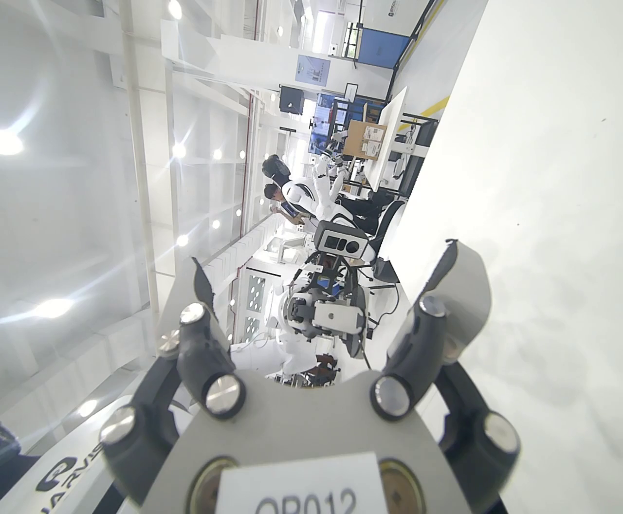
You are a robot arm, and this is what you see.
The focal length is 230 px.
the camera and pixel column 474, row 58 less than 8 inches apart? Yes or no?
No.
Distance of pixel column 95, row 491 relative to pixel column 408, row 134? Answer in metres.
3.339 metres.
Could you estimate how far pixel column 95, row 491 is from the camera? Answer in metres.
0.260 metres.
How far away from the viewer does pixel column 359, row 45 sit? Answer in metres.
4.332 metres.
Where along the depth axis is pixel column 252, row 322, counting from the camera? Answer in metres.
5.989 metres.
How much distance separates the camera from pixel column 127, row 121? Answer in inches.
115.9 inches.
